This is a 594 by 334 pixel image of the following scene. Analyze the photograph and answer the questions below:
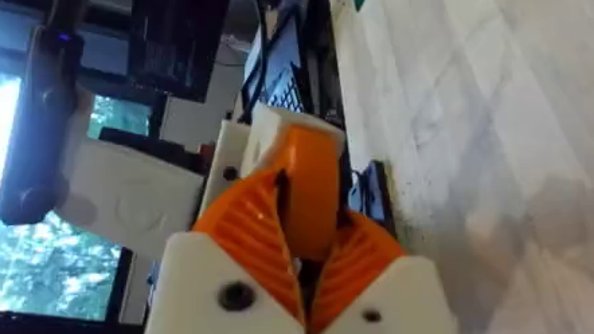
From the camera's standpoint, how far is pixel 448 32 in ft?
1.47

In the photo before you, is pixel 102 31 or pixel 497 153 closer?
pixel 497 153

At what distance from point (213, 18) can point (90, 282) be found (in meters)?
2.12

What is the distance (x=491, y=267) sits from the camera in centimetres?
33.0

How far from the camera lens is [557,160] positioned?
294 mm

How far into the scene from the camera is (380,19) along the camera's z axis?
2.006 feet

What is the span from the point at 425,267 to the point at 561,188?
17.2 cm

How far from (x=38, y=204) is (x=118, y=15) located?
2.83 m

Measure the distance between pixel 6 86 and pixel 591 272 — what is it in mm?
3584

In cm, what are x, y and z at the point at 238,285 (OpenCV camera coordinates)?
(-1.7, 3.5, 14.5)

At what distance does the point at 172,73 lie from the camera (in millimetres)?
1991

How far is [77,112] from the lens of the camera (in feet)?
1.00

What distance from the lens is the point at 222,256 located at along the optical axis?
15.5 centimetres

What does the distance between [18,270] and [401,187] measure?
3.25 m

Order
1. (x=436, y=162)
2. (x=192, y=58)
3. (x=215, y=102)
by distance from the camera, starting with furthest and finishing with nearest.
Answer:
(x=215, y=102), (x=192, y=58), (x=436, y=162)

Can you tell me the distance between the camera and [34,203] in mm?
299

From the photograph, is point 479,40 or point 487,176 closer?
point 487,176

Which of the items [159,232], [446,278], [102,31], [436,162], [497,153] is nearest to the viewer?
[159,232]

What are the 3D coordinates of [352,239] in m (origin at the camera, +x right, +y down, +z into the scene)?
(0.019, 0.025, 0.172)

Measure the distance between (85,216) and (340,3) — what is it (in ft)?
1.98

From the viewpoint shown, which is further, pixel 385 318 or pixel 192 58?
pixel 192 58

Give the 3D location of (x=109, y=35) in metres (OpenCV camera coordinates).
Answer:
(-1.114, -0.784, 2.920)

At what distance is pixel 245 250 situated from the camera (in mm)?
160
